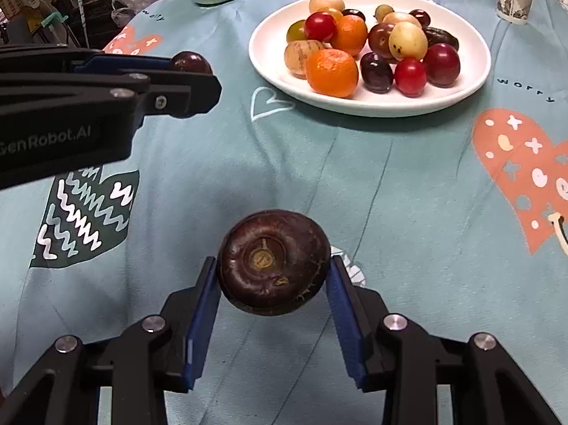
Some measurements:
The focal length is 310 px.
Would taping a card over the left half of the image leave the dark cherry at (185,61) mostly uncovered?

No.

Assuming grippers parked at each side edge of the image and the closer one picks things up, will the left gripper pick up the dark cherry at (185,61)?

Yes.

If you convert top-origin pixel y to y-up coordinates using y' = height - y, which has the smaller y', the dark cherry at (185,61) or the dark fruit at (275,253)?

The dark fruit.

